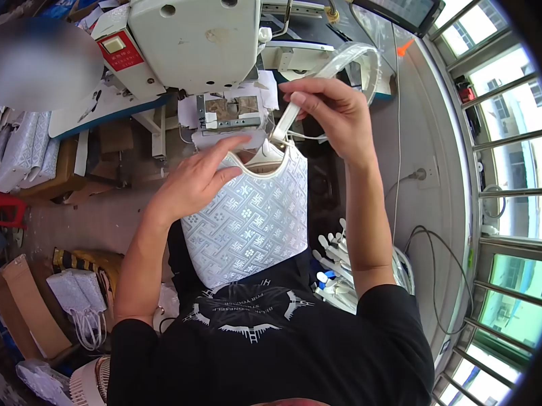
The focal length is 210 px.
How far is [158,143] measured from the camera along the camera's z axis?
953 millimetres

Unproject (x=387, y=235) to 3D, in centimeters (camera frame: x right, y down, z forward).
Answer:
(20.3, 5.3, 32.1)

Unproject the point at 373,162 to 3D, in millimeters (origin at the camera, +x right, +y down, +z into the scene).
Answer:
(138, -54, 254)

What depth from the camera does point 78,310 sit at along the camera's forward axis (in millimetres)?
684

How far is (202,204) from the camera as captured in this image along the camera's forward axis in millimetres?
288

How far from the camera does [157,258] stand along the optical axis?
0.28 metres

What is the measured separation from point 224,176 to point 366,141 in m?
0.20

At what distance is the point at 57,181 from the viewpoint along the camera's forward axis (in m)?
0.46

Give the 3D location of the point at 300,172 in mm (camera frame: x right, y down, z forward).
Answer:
(63, -65, 448)

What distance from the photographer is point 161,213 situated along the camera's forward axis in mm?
256

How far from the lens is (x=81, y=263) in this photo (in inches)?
30.01

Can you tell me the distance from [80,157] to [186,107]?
1.979ft

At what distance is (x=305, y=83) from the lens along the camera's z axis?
20.6cm

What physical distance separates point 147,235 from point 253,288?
0.21 m

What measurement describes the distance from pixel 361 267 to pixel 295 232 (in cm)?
17.8

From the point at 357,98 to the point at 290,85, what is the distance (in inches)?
3.10

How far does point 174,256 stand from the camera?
1.760 ft
